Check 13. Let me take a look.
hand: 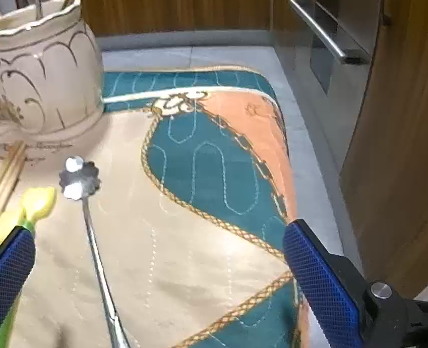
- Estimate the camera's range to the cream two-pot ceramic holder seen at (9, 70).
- Close to 166 millimeters.
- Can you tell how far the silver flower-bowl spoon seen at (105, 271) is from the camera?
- Looks like 146 millimeters.
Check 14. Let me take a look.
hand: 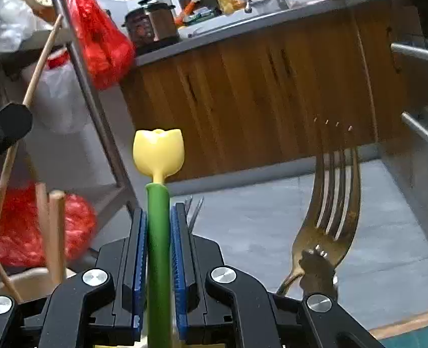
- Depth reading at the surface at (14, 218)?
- 501 millimeters, roughly.
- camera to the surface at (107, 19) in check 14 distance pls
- It's 1197 millimeters away.
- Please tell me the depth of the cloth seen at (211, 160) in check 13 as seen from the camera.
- About 205 millimeters from the camera.
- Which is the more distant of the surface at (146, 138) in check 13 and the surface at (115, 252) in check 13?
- The farther one is the surface at (146, 138) in check 13.
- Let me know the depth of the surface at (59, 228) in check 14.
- About 117 millimeters.
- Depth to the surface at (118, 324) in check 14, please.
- Around 67 millimeters.
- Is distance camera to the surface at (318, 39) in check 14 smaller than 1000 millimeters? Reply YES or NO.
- NO.
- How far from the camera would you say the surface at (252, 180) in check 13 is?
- The depth is 191 millimeters.
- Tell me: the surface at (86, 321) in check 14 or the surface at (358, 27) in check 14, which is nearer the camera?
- The surface at (86, 321) in check 14 is closest.
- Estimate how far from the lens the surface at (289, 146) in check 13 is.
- It's roughly 983 millimeters from the lens.
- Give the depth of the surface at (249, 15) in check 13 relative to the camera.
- Maybe 1435 millimeters.
